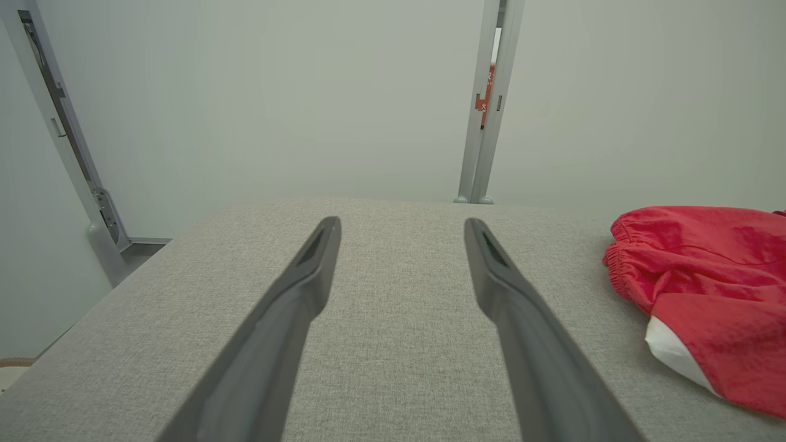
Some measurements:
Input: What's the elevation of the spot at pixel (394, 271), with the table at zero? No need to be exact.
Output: 0 cm
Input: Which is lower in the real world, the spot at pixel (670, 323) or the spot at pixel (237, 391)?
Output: the spot at pixel (670, 323)
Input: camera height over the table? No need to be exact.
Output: 21 cm
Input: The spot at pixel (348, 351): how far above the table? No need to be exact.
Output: 0 cm
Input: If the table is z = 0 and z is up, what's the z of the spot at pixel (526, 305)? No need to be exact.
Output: 15 cm
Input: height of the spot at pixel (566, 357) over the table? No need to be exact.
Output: 15 cm
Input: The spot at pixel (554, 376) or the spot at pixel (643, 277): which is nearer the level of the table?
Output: the spot at pixel (643, 277)
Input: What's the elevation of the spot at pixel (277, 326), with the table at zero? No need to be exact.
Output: 15 cm
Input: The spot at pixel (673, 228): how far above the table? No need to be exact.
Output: 6 cm
